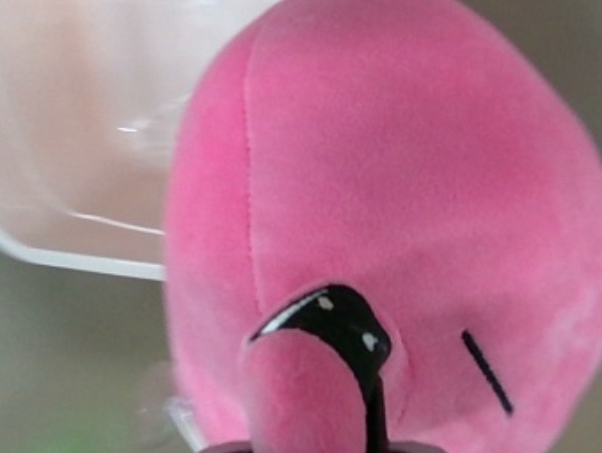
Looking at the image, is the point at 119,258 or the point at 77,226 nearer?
the point at 119,258

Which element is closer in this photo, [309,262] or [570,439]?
[309,262]

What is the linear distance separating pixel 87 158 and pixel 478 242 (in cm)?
45.1

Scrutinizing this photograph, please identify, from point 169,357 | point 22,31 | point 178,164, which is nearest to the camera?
point 178,164

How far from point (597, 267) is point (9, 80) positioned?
0.44 metres

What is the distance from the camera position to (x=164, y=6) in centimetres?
52.1

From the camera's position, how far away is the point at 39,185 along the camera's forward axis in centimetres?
52.3

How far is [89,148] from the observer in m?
0.56

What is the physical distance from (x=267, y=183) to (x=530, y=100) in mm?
77

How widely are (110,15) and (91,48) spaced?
31 mm

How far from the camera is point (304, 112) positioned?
179mm

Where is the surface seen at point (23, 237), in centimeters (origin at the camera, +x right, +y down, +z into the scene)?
(-18.9, 0.6, 49.6)

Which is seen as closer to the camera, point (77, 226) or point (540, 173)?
point (540, 173)

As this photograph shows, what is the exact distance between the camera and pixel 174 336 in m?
0.20

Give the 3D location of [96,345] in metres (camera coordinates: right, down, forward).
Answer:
(-0.202, 0.117, 0.726)

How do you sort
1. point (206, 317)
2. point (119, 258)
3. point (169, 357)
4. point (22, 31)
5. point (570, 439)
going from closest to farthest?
point (206, 317) < point (119, 258) < point (22, 31) < point (570, 439) < point (169, 357)

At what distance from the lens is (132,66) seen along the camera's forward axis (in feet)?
1.82

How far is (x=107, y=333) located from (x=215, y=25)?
0.35 m

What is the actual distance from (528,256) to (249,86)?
0.09 m

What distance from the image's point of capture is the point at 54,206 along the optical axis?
52.4 cm

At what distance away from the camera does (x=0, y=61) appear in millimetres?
487

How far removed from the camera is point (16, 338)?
784 mm

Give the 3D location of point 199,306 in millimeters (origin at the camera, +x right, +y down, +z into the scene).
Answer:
(-26, 21, 188)
